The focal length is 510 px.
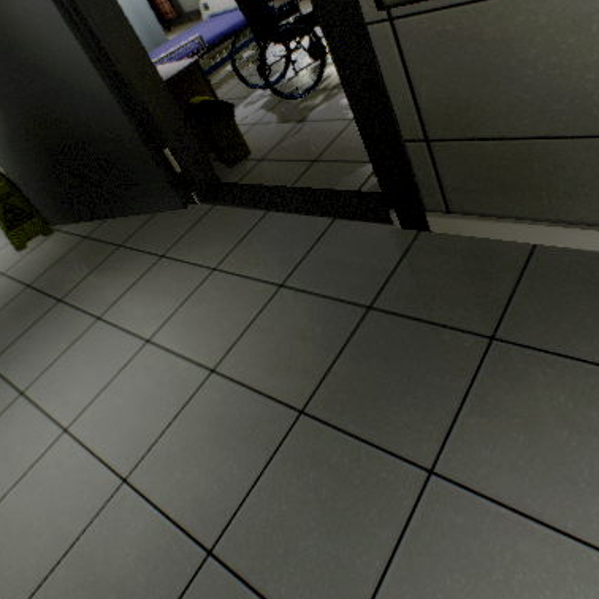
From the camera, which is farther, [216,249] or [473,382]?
[216,249]

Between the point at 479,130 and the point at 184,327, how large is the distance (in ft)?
5.20

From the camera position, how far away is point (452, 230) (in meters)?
2.17

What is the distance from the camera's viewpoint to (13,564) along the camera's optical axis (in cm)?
194

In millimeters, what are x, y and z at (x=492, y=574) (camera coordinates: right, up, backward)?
(462, -640, -1344)

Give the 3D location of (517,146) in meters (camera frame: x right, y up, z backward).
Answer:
(0.76, 0.54, -1.70)

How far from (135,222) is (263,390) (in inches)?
80.4

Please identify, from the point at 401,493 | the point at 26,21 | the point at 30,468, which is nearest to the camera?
the point at 401,493

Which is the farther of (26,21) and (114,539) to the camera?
(26,21)

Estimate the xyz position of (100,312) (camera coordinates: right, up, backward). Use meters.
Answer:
(-1.11, -0.05, -2.88)

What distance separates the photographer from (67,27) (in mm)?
2511

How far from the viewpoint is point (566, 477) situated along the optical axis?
141 centimetres

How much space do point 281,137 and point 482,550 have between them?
2944mm

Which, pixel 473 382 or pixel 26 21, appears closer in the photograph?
pixel 473 382

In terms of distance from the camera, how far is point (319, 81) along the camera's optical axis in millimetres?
3958

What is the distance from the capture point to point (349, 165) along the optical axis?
2942mm

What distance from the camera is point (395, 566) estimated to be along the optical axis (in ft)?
4.73

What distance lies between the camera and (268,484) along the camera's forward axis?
5.73 ft

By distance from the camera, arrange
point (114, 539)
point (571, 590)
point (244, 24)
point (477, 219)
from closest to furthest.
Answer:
point (571, 590)
point (114, 539)
point (477, 219)
point (244, 24)

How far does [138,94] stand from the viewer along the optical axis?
2.81 metres

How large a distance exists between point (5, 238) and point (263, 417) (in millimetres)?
3543

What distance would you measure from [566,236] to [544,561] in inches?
42.7

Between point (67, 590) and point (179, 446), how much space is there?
1.71 ft
